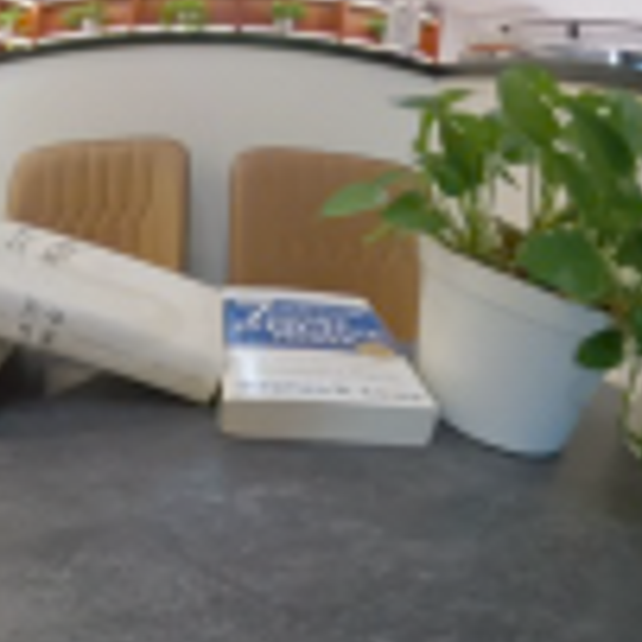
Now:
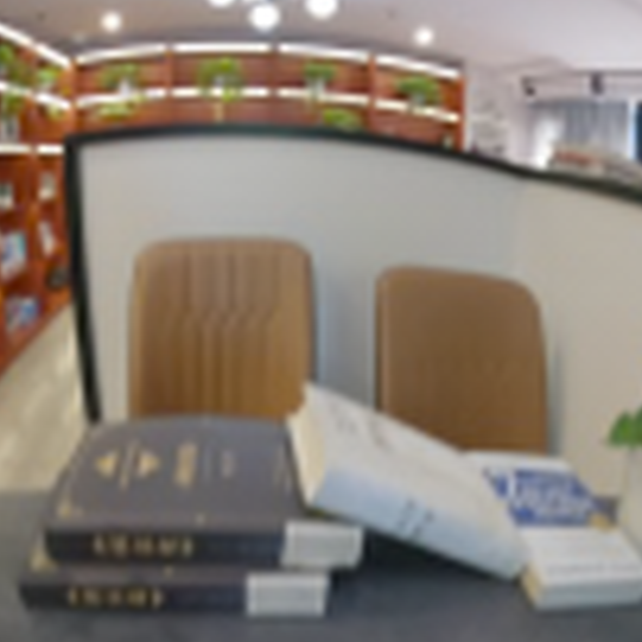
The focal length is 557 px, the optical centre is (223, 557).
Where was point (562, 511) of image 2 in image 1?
[321, 336]
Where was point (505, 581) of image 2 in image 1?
[196, 405]
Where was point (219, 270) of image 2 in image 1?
[92, 169]
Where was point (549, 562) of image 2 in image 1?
[255, 378]
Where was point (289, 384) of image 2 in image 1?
hidden
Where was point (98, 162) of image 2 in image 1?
out of view
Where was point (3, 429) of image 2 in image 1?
out of view
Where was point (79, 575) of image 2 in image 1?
out of view
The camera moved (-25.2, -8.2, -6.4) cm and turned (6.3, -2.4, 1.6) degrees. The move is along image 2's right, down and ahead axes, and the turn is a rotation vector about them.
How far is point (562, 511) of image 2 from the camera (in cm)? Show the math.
Match in image 1: (321, 336)
Lens distortion: too large to triangulate
Estimated depth ≈ 47.9 cm
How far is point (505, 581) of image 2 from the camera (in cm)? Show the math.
Match in image 1: (196, 405)
Lens distortion: too large to triangulate
Estimated depth ≈ 44.5 cm
